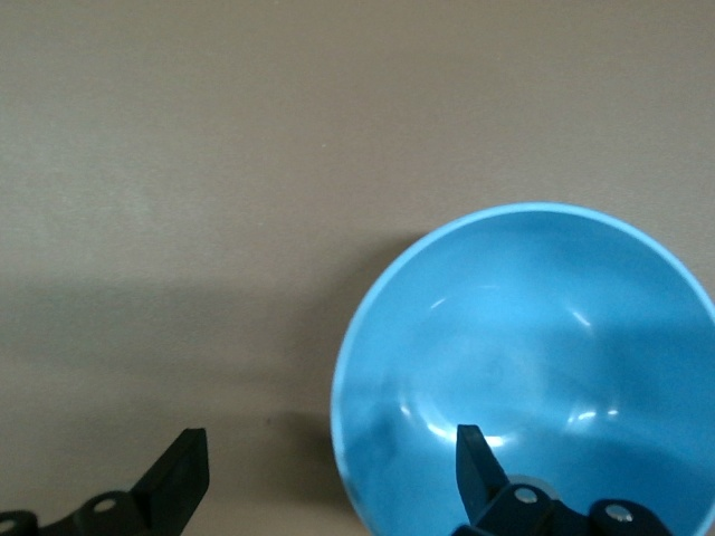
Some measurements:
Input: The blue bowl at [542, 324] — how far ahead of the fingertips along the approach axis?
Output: Roughly 20 mm ahead of the tips.
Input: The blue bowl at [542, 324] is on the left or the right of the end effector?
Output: Confirmed: right.
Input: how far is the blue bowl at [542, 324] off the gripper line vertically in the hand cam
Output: Go 39 mm up.
